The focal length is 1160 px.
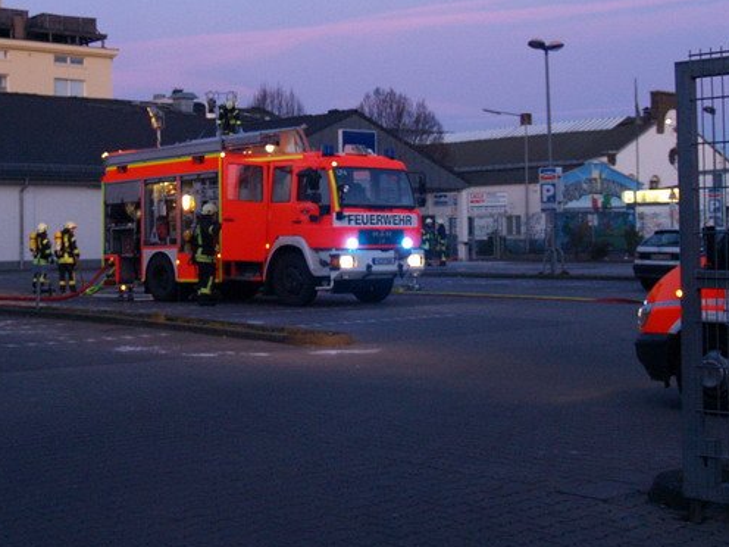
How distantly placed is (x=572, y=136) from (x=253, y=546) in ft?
253

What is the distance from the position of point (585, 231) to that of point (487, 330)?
1328 inches

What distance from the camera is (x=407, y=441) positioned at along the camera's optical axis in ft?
30.3

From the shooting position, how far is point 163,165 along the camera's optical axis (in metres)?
24.9

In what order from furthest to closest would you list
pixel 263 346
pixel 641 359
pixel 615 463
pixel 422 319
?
pixel 422 319, pixel 263 346, pixel 641 359, pixel 615 463

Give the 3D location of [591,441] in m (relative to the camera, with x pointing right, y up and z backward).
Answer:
(1.74, -1.30, -9.34)

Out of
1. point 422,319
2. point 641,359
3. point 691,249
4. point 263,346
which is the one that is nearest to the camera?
point 691,249

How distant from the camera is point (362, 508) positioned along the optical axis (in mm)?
7144

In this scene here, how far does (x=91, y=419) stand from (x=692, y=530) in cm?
531

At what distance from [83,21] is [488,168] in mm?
27339

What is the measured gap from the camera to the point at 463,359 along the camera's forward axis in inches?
577

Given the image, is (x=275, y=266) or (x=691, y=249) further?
(x=275, y=266)

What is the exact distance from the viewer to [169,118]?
174ft

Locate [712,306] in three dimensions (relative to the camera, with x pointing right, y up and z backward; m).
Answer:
(1.99, -0.18, -7.00)

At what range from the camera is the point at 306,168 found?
22.2 metres

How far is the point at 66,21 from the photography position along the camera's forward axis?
235ft

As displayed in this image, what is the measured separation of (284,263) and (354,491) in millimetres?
15588

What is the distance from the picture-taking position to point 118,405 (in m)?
10.9

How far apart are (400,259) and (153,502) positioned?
16.3m

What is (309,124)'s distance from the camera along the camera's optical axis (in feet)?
187

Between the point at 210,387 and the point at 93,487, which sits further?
the point at 210,387

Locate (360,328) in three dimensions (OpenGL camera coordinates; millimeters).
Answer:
(-75, -873, -18686)

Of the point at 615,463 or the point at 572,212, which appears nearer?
the point at 615,463
